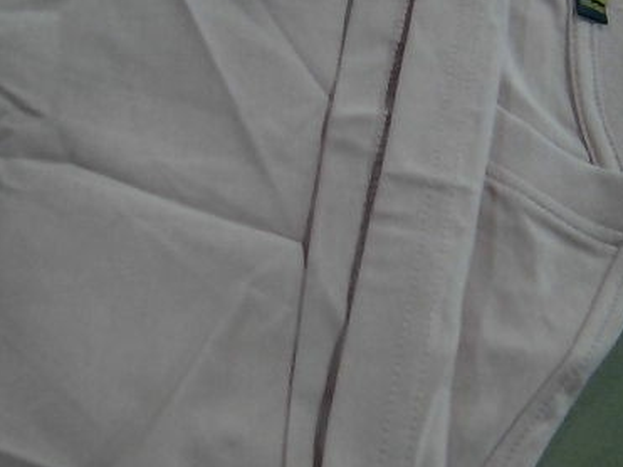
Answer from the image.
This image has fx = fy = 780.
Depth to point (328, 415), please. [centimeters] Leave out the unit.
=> 18.1
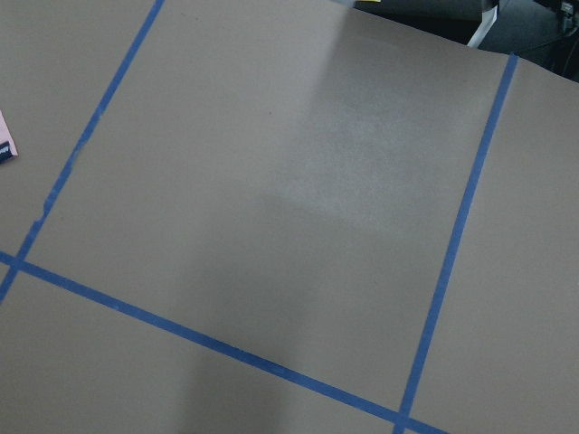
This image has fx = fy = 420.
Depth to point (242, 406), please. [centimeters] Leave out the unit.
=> 38.8
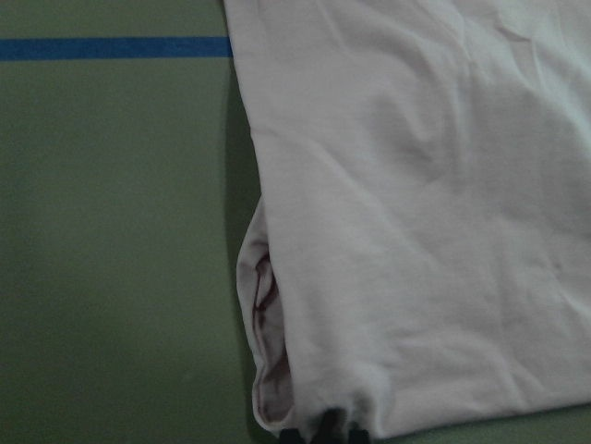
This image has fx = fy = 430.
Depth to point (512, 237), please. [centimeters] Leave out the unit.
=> 18.7
